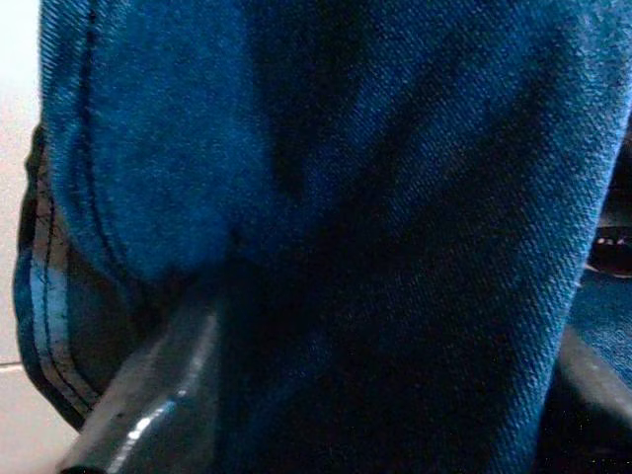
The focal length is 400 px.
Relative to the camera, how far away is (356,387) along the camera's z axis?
0.242 ft

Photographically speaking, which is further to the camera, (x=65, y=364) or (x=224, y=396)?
(x=65, y=364)

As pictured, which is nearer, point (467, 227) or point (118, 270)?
point (467, 227)

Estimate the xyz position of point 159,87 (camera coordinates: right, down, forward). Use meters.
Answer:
(-0.029, -0.027, 0.074)

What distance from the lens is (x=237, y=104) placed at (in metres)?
0.079

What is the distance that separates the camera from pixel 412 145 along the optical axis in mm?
65

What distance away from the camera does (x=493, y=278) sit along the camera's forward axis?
56 mm

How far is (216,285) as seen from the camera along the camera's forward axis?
77 millimetres

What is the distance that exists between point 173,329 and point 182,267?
2.3 centimetres

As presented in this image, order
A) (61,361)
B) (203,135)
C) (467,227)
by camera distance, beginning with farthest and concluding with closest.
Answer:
1. (61,361)
2. (203,135)
3. (467,227)

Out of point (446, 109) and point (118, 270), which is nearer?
point (446, 109)

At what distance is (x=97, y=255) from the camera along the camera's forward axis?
79 mm

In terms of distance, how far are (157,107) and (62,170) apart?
20mm

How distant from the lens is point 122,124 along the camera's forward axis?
0.072m

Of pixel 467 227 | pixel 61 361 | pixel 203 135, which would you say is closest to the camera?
pixel 467 227

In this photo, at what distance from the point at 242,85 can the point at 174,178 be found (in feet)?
0.075

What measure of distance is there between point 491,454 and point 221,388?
41 millimetres

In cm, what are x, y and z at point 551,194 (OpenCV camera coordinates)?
(3.2, -0.6, 5.5)

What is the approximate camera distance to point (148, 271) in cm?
8.3

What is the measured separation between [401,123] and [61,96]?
2.26 inches

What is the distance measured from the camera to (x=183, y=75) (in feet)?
0.246

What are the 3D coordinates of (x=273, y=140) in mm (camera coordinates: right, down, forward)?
(-9, -19, 80)
